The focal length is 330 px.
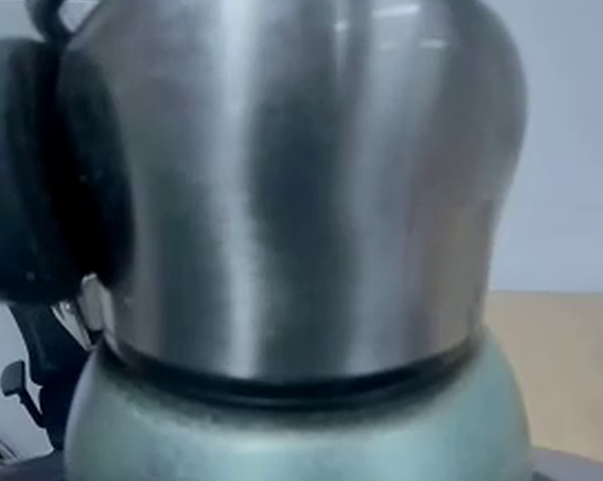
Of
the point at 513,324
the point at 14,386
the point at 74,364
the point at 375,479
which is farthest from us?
the point at 74,364

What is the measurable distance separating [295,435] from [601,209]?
99.6 centimetres

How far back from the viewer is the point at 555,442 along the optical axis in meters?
0.328

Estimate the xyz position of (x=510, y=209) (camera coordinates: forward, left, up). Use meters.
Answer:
(0.780, -0.533, 0.090)

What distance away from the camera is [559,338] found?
1.817 feet

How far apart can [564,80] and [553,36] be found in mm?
114

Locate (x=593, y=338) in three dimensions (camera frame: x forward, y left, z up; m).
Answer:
(0.529, -0.591, -0.180)

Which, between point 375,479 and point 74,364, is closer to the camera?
point 375,479

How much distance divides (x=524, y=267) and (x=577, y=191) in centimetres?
23.8

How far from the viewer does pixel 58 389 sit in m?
1.083

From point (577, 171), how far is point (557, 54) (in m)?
0.293

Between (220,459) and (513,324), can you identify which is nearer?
(220,459)

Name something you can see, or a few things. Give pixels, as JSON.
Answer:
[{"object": "steel lid", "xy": [293, 145]}]

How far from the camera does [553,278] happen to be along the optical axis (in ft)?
2.492

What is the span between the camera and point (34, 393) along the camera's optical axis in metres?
1.092

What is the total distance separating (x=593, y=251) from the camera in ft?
2.323

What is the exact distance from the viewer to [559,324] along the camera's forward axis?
1.968 ft

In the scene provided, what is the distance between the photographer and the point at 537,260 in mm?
771
